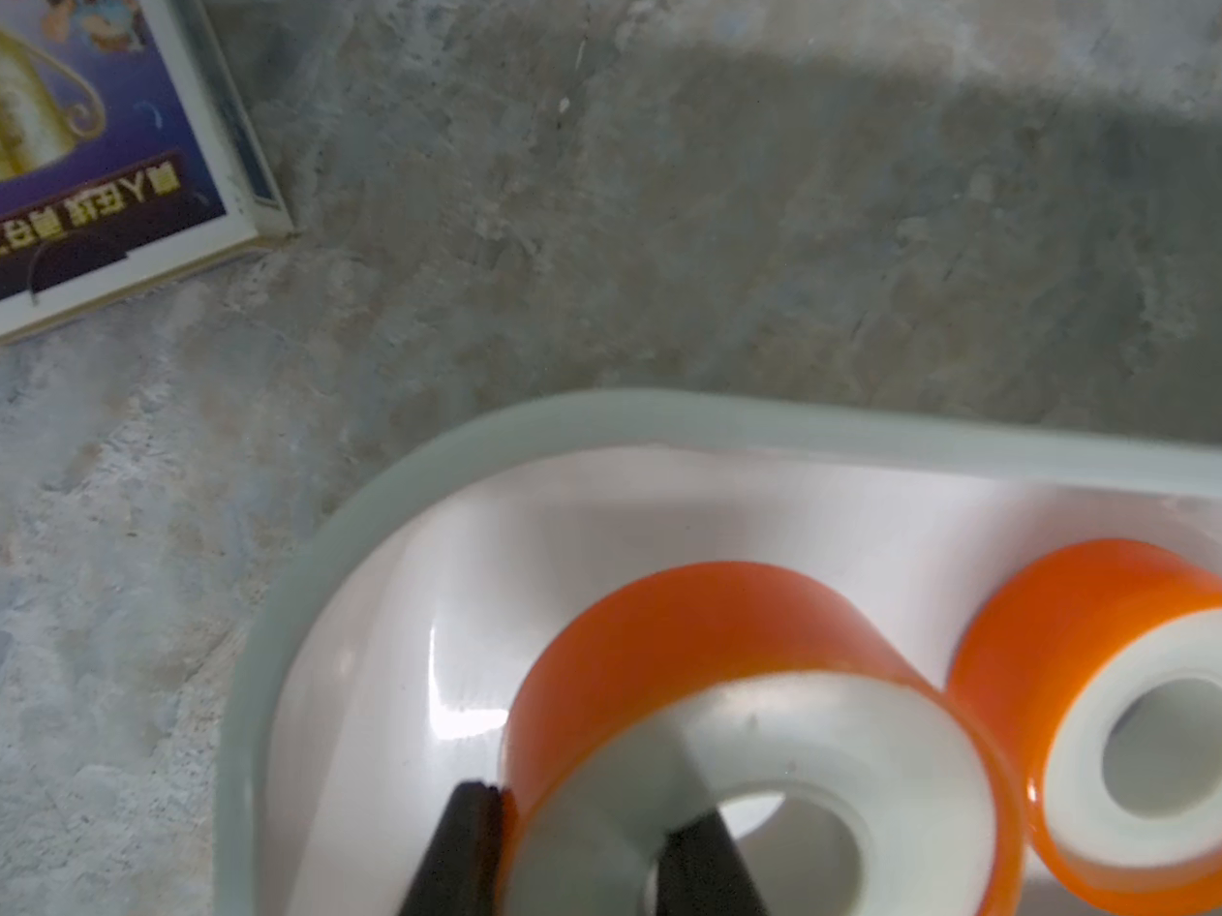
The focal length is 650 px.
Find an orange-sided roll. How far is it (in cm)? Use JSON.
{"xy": [723, 692], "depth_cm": 7.3}
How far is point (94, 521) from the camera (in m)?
0.14
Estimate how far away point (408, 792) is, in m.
0.15
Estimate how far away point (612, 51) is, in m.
0.13
